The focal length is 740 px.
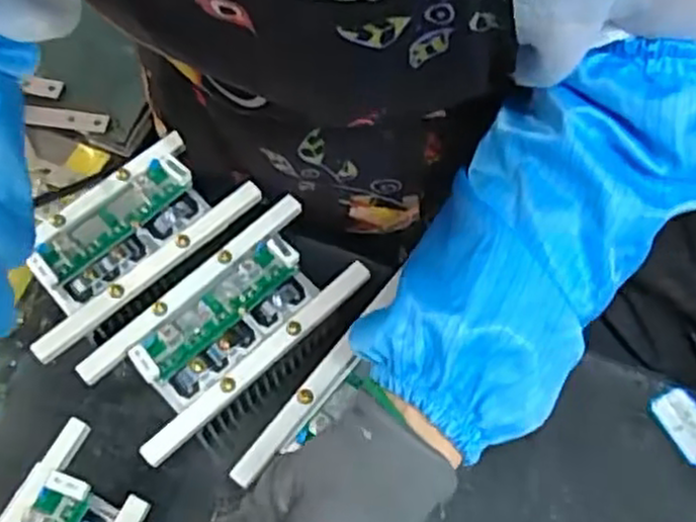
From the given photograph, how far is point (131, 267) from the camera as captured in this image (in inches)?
19.43

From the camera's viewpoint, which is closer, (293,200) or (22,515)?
(22,515)

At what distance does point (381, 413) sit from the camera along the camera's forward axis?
34.4 centimetres

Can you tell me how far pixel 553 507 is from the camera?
0.48m

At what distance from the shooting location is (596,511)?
1.566 feet

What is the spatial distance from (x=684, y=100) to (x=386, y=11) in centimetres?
13.0

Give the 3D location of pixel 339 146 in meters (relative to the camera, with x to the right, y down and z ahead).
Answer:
(-0.005, -0.067, 0.436)

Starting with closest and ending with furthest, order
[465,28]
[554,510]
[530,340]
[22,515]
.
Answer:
[465,28], [530,340], [22,515], [554,510]

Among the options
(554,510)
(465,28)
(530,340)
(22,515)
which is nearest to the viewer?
(465,28)

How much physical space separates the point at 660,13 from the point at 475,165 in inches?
4.40

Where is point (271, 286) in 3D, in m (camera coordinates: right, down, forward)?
(-0.050, 0.017, 0.484)

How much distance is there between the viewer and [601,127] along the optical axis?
323mm

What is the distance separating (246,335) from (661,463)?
28.2 centimetres

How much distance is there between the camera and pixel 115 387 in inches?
19.76

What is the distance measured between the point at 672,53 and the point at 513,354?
0.14 meters

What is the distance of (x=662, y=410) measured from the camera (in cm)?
51.2

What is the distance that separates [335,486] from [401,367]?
0.06 metres

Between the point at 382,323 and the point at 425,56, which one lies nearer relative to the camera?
the point at 425,56

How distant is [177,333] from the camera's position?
0.46 meters

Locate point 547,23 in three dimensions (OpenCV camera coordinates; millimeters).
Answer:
(71, -84, 267)

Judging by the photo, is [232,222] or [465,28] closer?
[465,28]

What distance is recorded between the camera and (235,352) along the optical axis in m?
0.47

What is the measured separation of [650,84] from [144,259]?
0.33 meters
